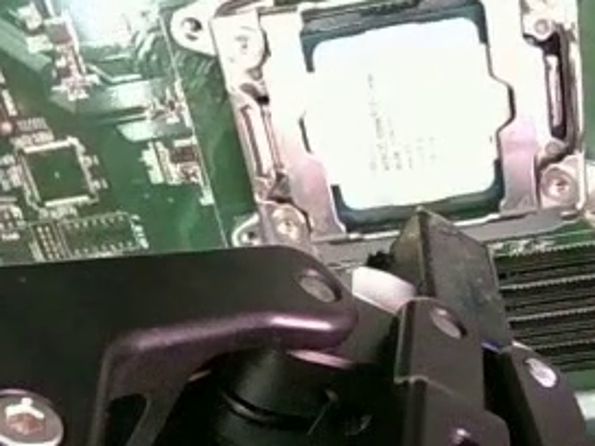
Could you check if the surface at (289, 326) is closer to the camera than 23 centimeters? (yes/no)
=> yes
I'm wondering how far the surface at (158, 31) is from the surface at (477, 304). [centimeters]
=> That's roughly 11.6 centimeters.
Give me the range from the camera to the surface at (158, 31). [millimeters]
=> The camera is 217 millimeters from the surface at (158, 31).
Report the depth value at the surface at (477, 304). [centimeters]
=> 13.9 centimeters.
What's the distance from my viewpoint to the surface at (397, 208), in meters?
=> That's 0.222 meters.
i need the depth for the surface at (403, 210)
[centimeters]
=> I'd estimate 22.2 centimeters.
